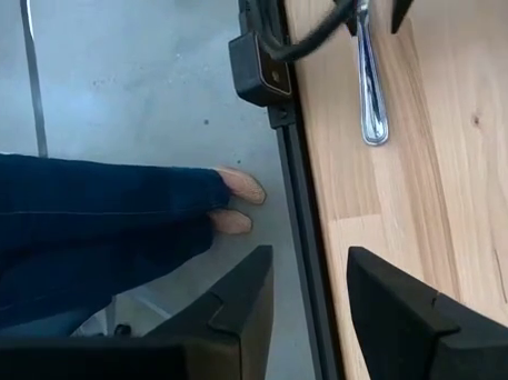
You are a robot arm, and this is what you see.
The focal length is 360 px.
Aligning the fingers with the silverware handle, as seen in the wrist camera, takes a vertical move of 1.9 centimeters up.
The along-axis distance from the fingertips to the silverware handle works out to 19.4 centimeters.
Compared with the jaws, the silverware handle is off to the right.
